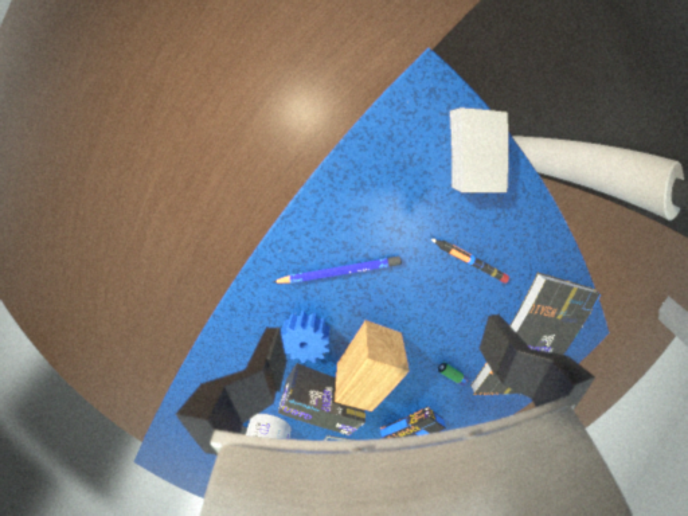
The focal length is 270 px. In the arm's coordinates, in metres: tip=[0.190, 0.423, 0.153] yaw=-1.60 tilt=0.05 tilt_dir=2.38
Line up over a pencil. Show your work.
Pencil: at (341, 270)
Spot straight below the gripper: (372, 245)
Offset right in the image: about -0.027 m
Offset up in the image: about -0.020 m
Image right, in the arm's axes = (cos(yaw), sin(yaw)) = (cos(-1.60), sin(-1.60)) = (-0.029, -1.000)
Image up, in the arm's axes = (-sin(yaw), cos(yaw)) = (1.000, -0.029)
Move = offset right * image right + offset up * image up = -0.027 * (-0.029, -1.000) + (-0.020) * (1.000, -0.029) = (-0.019, 0.028) m
Target = tip + move = (0.190, 0.423) + (-0.019, 0.028) = (0.171, 0.451) m
Distance to move = sqrt((-0.019)^2 + 0.028^2) = 0.034 m
Lined up before moving (within 0.02 m)? 0.034 >= 0.02, so no
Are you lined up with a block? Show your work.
Block: at (371, 367)
Spot straight below the gripper: (372, 245)
Offset right in the image: about -0.002 m
Offset up in the image: about -0.090 m
Image right, in the arm's axes = (cos(yaw), sin(yaw)) = (cos(-1.60), sin(-1.60)) = (-0.029, -1.000)
Image up, in the arm's axes = (-sin(yaw), cos(yaw)) = (1.000, -0.029)
Move = offset right * image right + offset up * image up = -0.002 * (-0.029, -1.000) + (-0.090) * (1.000, -0.029) = (-0.090, 0.005) m
Target = tip + move = (0.190, 0.423) + (-0.090, 0.005) = (0.100, 0.428) m
Distance to move = sqrt((-0.090)^2 + 0.005^2) = 0.090 m
Lined up (within 0.02 m)? 0.090 >= 0.02, so no
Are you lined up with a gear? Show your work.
Gear: at (307, 335)
Spot straight below the gripper: (372, 245)
Offset right in the image: about -0.063 m
Offset up in the image: about -0.082 m
Image right, in the arm's axes = (cos(yaw), sin(yaw)) = (cos(-1.60), sin(-1.60)) = (-0.029, -1.000)
Image up, in the arm's axes = (-sin(yaw), cos(yaw)) = (1.000, -0.029)
Move = offset right * image right + offset up * image up = -0.063 * (-0.029, -1.000) + (-0.082) * (1.000, -0.029) = (-0.080, 0.065) m
Target = tip + move = (0.190, 0.423) + (-0.080, 0.065) = (0.110, 0.488) m
Distance to move = sqrt((-0.080)^2 + 0.065^2) = 0.103 m
Lined up (within 0.02 m)? 0.103 >= 0.02, so no
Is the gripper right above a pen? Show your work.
Pen: at (470, 260)
Spot straight below the gripper: (372, 245)
Offset right in the image: about 0.092 m
Offset up in the image: about -0.011 m
Image right, in the arm's axes = (cos(yaw), sin(yaw)) = (cos(-1.60), sin(-1.60)) = (-0.029, -1.000)
Image up, in the arm's axes = (-sin(yaw), cos(yaw)) = (1.000, -0.029)
Move = offset right * image right + offset up * image up = 0.092 * (-0.029, -1.000) + (-0.011) * (1.000, -0.029) = (-0.014, -0.092) m
Target = tip + move = (0.190, 0.423) + (-0.014, -0.092) = (0.176, 0.331) m
Distance to move = sqrt((-0.014)^2 + (-0.092)^2) = 0.093 m
Lined up (within 0.02 m)? 0.093 >= 0.02, so no
